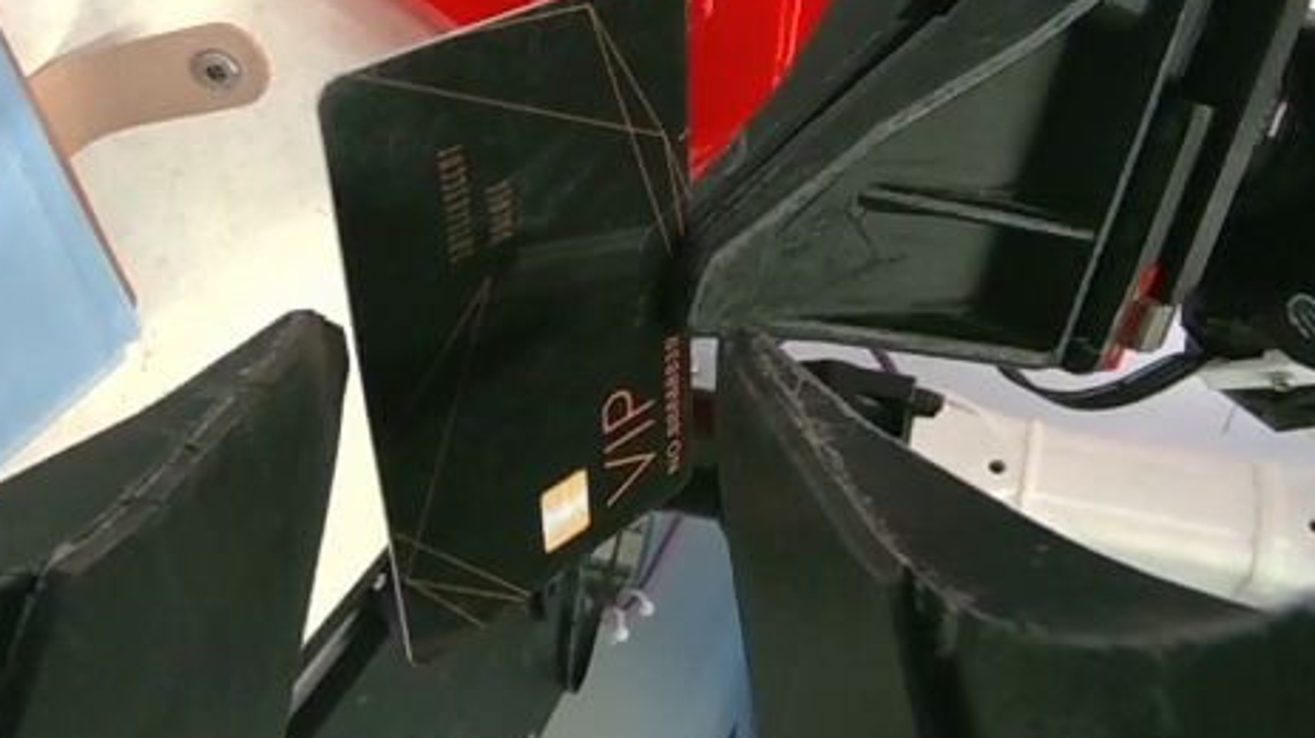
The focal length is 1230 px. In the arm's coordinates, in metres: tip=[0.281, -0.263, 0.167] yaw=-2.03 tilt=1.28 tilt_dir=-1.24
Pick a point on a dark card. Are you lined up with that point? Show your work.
Dark card: pixel (506, 134)
Going straight down, the gripper lands at: (483, 340)
Gap right in the image ≈ -0.003 m
Gap up in the image ≈ 0.026 m
Image right, in the arm's axes = (cos(yaw), sin(yaw)) = (cos(-2.03), sin(-2.03)) = (-0.443, -0.896)
Image up, in the arm's axes = (-sin(yaw), cos(yaw)) = (0.896, -0.443)
Move = gap right × image right + gap up × image up = -0.003 × (-0.443, -0.896) + 0.026 × (0.896, -0.443) = (0.025, -0.009) m
Target = tip + move = (0.281, -0.263) + (0.025, -0.009) = (0.306, -0.272) m
Length of the move = √(0.025² + (-0.009)²) = 0.027 m
Lined up (within 0.02 m)? 0.027 ≥ 0.02, so no
